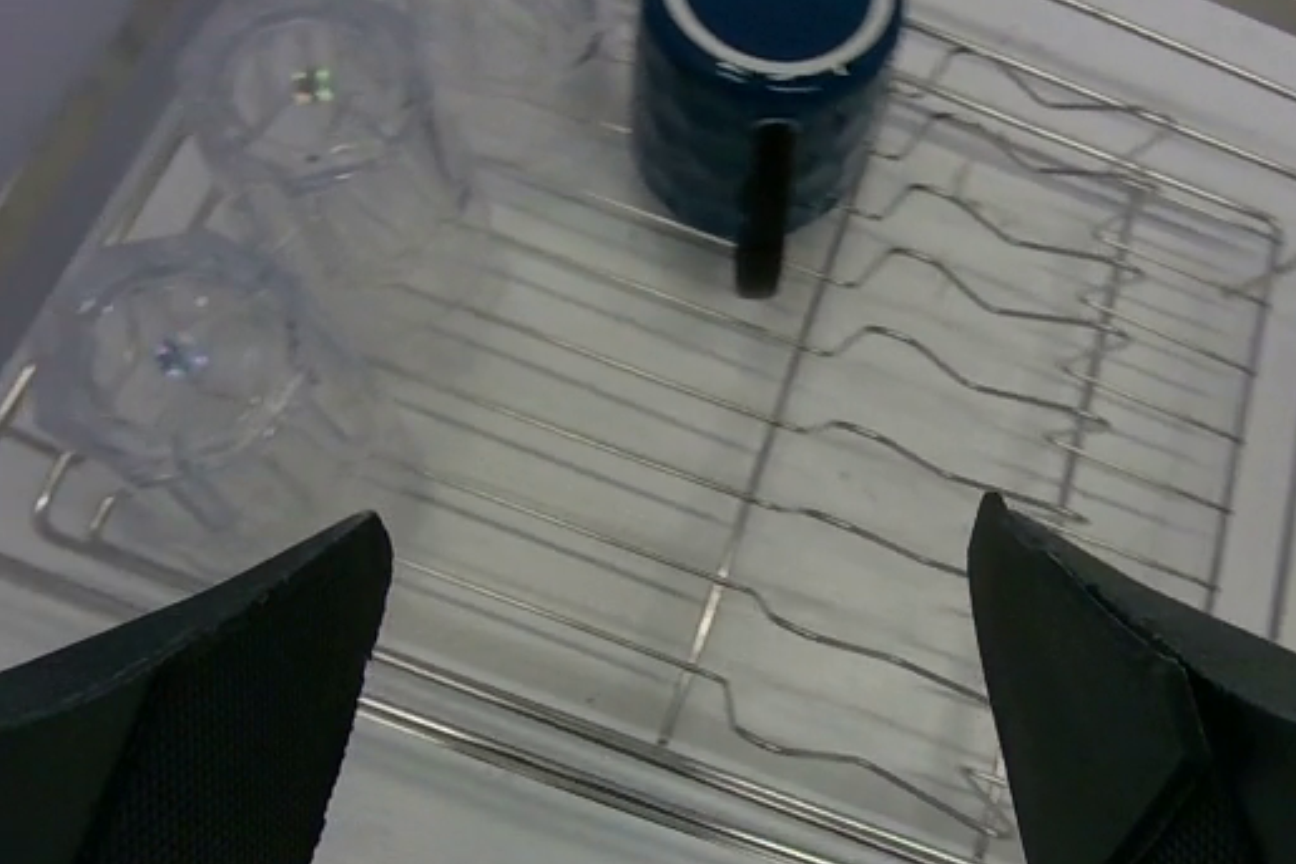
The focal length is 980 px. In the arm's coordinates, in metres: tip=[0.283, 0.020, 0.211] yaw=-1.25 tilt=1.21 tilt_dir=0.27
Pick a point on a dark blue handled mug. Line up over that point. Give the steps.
Dark blue handled mug: pixel (774, 1)
Where the gripper would land: (629, 703)
Error right in the image ≈ 0.033 m
Error up in the image ≈ 0.191 m
Image right, in the arm's axes = (cos(yaw), sin(yaw)) = (cos(-1.25), sin(-1.25)) = (0.315, -0.949)
Image up, in the arm's axes = (-sin(yaw), cos(yaw)) = (0.949, 0.315)
Move = error right × image right + error up × image up = 0.033 × (0.315, -0.949) + 0.191 × (0.949, 0.315) = (0.192, 0.029) m
Target = tip + move = (0.283, 0.020) + (0.192, 0.029) = (0.475, 0.049) m
Length of the move = √(0.192² + 0.029²) = 0.194 m
Lined up already (within 0.02 m)? 0.194 ≥ 0.02, so no
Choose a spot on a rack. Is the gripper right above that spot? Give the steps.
Rack: pixel (679, 503)
Where the gripper would land: (629, 703)
Error right in the image ≈ 0.016 m
Error up in the image ≈ 0.071 m
Image right, in the arm's axes = (cos(yaw), sin(yaw)) = (cos(-1.25), sin(-1.25)) = (0.315, -0.949)
Image up, in the arm's axes = (-sin(yaw), cos(yaw)) = (0.949, 0.315)
Move = error right × image right + error up × image up = 0.016 × (0.315, -0.949) + 0.071 × (0.949, 0.315) = (0.072, 0.007) m
Target = tip + move = (0.283, 0.020) + (0.072, 0.007) = (0.355, 0.027) m
Length of the move = √(0.072² + 0.007²) = 0.072 m
Lined up (within 0.02 m)? 0.072 ≥ 0.02, so no
